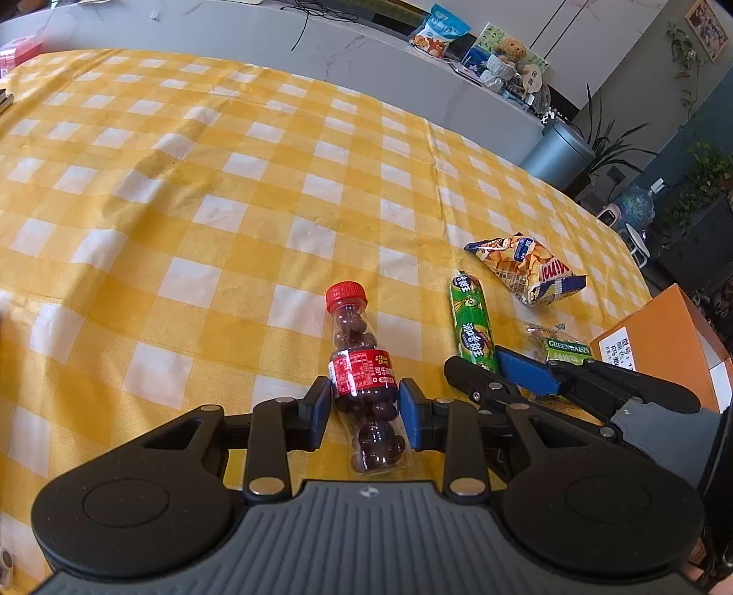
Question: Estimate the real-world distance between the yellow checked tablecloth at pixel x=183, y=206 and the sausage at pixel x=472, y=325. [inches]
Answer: My estimate is 8.0 in.

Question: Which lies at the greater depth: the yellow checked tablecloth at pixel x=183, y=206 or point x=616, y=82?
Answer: The more distant is point x=616, y=82.

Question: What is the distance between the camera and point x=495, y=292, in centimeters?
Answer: 27.1 cm from the camera.

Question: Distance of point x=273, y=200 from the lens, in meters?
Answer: Close to 0.225 m.

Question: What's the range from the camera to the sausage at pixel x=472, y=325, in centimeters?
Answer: Approximately 21.1 cm.

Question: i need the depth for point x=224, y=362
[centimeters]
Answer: Close to 15.7 cm.

